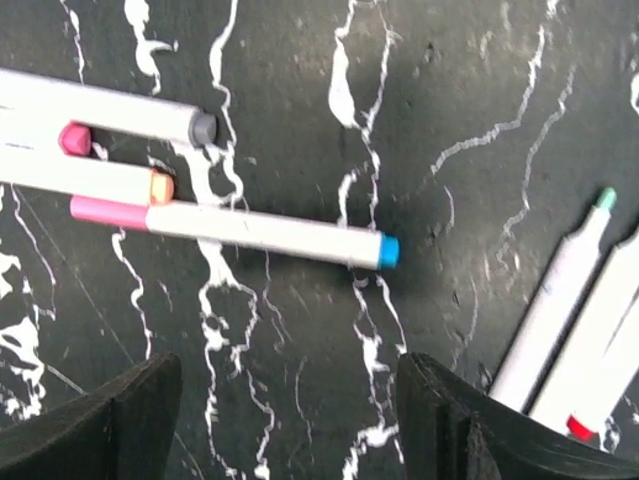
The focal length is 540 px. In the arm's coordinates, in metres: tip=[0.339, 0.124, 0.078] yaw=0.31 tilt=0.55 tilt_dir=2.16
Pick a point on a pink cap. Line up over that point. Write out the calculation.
Pink cap: pixel (74, 141)
Where the gripper would land: (318, 289)
Error right in the image ≈ -0.086 m
Error up in the image ≈ 0.056 m
Image right, in the arm's axes = (cos(yaw), sin(yaw)) = (cos(0.31), sin(0.31)) = (0.952, 0.305)
Image up, in the arm's axes = (-sin(yaw), cos(yaw)) = (-0.305, 0.952)
Move = error right × image right + error up × image up = -0.086 × (0.952, 0.305) + 0.056 × (-0.305, 0.952) = (-0.099, 0.027) m
Goal = tip + move = (0.339, 0.124) + (-0.099, 0.027) = (0.240, 0.151) m
Distance to move = √((-0.099)² + 0.027²) = 0.103 m
Already lined up (within 0.02 m)? 0.103 ≥ 0.02, so no
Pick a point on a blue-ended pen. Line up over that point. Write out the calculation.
Blue-ended pen: pixel (143, 116)
Where the gripper would land: (318, 289)
Error right in the image ≈ -0.059 m
Error up in the image ≈ 0.064 m
Image right, in the arm's axes = (cos(yaw), sin(yaw)) = (cos(0.31), sin(0.31)) = (0.952, 0.305)
Image up, in the arm's axes = (-sin(yaw), cos(yaw)) = (-0.305, 0.952)
Move = error right × image right + error up × image up = -0.059 × (0.952, 0.305) + 0.064 × (-0.305, 0.952) = (-0.076, 0.043) m
Goal = tip + move = (0.339, 0.124) + (-0.076, 0.043) = (0.263, 0.167) m
Distance to move = √((-0.076)² + 0.043²) = 0.087 m
Already lined up (within 0.02 m)? 0.087 ≥ 0.02, so no
